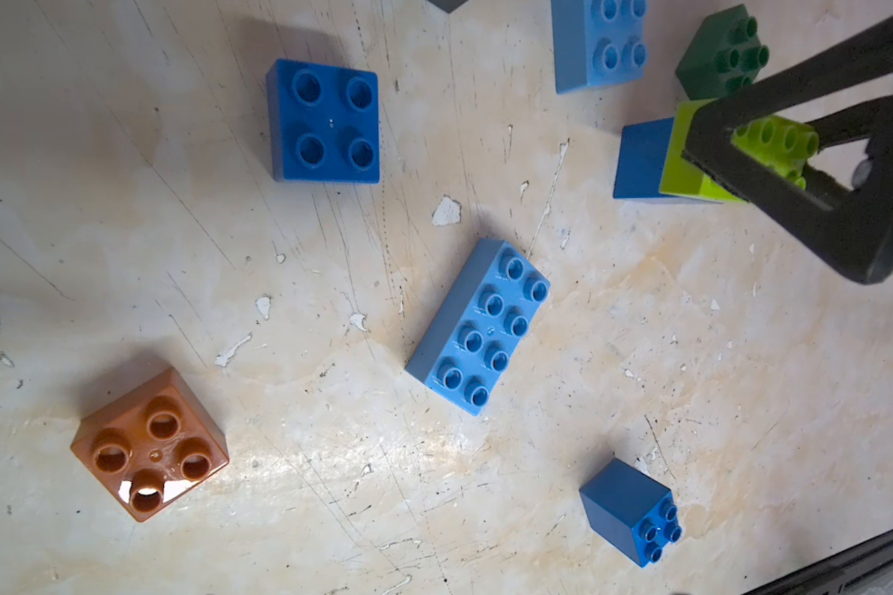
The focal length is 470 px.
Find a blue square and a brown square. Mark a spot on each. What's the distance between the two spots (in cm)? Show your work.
Blue square: at (325, 121), depth: about 14.5 cm
Brown square: at (150, 448), depth: about 14.4 cm
Gap across the image: about 10.8 cm
Depth gap = 14.5 - 14.4 = 0.1 cm
Total distance = sqrt(gap across the image^2 + depth gap^2) = sqrt(10.8^2 + 0.1^2) = 10.8 cm
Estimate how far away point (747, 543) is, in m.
0.39
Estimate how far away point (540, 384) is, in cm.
24.1
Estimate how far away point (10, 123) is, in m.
0.13
